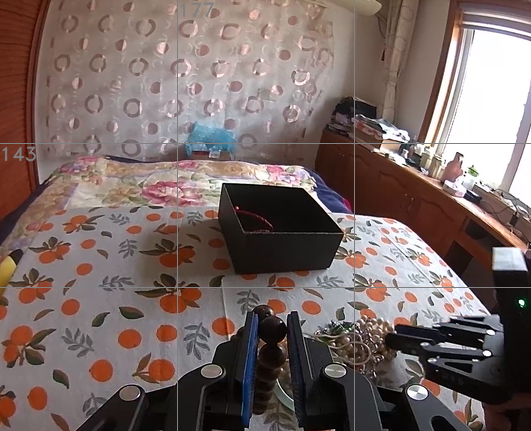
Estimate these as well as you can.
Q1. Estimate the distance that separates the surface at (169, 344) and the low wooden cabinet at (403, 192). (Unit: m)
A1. 1.64 m

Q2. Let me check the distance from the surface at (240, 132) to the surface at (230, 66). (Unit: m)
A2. 0.57 m

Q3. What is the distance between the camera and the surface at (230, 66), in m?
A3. 1.84 m

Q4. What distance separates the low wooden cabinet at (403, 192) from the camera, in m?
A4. 1.52 m

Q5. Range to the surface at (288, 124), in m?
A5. 2.18 m

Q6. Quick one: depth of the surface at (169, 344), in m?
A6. 0.20 m

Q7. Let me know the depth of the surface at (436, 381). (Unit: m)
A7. 0.14 m

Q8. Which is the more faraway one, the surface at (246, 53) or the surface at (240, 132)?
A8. the surface at (240, 132)

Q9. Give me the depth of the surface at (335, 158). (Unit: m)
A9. 2.19 m

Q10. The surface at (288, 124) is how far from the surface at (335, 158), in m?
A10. 0.48 m

